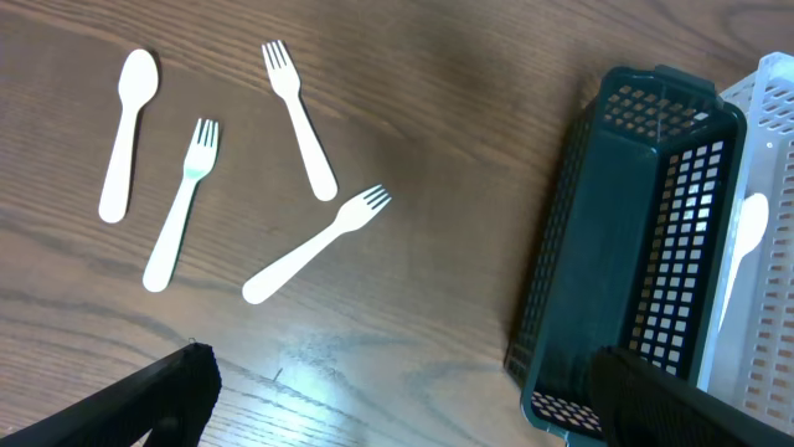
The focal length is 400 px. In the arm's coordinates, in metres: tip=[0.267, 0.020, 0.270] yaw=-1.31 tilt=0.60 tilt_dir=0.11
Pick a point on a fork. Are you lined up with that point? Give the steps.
Fork: at (365, 205)
Where the gripper would land if it went straight down: (367, 303)
Error right in the picture ~ -0.005 m
Error up in the picture ~ 0.090 m
Picture right, in the arm's axes = (cos(yaw), sin(yaw)) = (cos(-1.31), sin(-1.31)) = (0.258, -0.966)
Picture up, in the arm's axes = (-sin(yaw), cos(yaw)) = (0.966, 0.258)
Move = error right * picture right + error up * picture up = -0.005 * (0.258, -0.966) + 0.090 * (0.966, 0.258) = (0.086, 0.028) m
New position = tip + move = (0.267, 0.020) + (0.086, 0.028) = (0.353, 0.048) m
Distance to move = sqrt(0.086**2 + 0.028**2) = 0.090 m
Lined up (within 0.02 m)? 0.090 >= 0.02, so no
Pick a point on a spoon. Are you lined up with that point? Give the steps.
Spoon: at (139, 80)
Where the gripper would land if it went straight down: (367, 303)
Error right in the picture ~ -0.219 m
Error up in the picture ~ 0.204 m
Picture right, in the arm's axes = (cos(yaw), sin(yaw)) = (cos(-1.31), sin(-1.31)) = (0.258, -0.966)
Picture up, in the arm's axes = (-sin(yaw), cos(yaw)) = (0.966, 0.258)
Move = error right * picture right + error up * picture up = -0.219 * (0.258, -0.966) + 0.204 * (0.966, 0.258) = (0.141, 0.264) m
New position = tip + move = (0.267, 0.020) + (0.141, 0.264) = (0.408, 0.284) m
Distance to move = sqrt(0.141**2 + 0.264**2) = 0.299 m
Lined up (within 0.02 m)? 0.299 >= 0.02, so no
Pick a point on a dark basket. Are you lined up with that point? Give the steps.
Dark basket: at (627, 268)
Where the gripper would land if it went straight down: (367, 303)
Error right in the picture ~ 0.255 m
Error up in the picture ~ 0.035 m
Picture right, in the arm's axes = (cos(yaw), sin(yaw)) = (cos(-1.31), sin(-1.31)) = (0.258, -0.966)
Picture up, in the arm's axes = (-sin(yaw), cos(yaw)) = (0.966, 0.258)
Move = error right * picture right + error up * picture up = 0.255 * (0.258, -0.966) + 0.035 * (0.966, 0.258) = (0.100, -0.237) m
New position = tip + move = (0.267, 0.020) + (0.100, -0.237) = (0.367, -0.217) m
Distance to move = sqrt(0.100**2 + (-0.237)**2) = 0.257 m
Lined up (within 0.02 m)? 0.257 >= 0.02, so no
